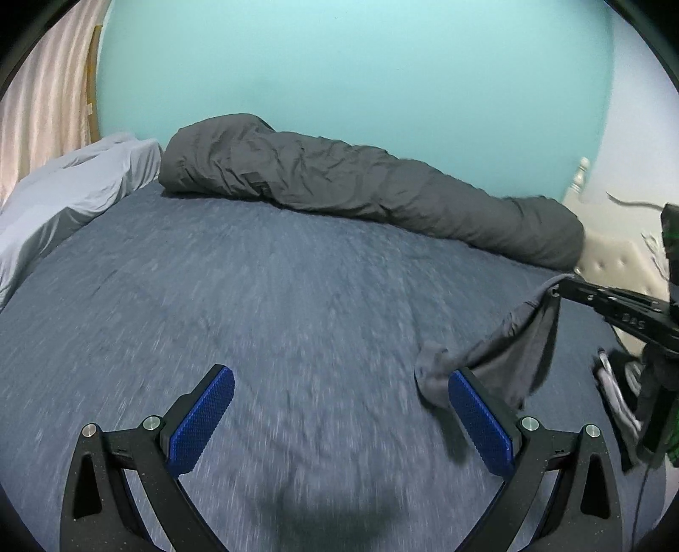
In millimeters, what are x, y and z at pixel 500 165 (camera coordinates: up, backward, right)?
(561, -934, 726)

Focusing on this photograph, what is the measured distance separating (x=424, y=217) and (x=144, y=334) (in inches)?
31.99

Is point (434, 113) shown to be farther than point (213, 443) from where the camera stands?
Yes

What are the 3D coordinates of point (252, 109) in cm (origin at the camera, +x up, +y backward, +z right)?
(76.6, -87.9, -38.6)

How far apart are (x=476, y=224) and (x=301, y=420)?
807mm

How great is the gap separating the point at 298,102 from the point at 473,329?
103.7 cm

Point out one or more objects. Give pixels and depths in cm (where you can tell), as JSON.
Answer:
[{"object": "bed", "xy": [276, 297], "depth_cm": 49.0}, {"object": "turquoise wall", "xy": [361, 72], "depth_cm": 77.5}, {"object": "pale sheet-covered pillow", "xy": [72, 187]}, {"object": "grey garment", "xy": [522, 344]}, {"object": "cream tufted headboard", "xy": [611, 263]}]

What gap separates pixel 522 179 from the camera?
0.950 m

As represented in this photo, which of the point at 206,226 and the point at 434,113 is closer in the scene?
the point at 206,226

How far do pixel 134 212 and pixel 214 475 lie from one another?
79.4 cm

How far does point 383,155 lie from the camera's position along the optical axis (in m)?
0.858

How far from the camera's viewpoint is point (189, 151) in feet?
2.078

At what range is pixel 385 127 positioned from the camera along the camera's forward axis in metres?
0.914

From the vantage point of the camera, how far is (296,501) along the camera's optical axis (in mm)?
238

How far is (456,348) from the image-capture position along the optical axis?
1.590 feet

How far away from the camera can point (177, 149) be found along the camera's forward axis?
61.9 cm

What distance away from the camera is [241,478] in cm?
24.1

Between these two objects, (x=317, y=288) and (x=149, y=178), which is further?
(x=149, y=178)
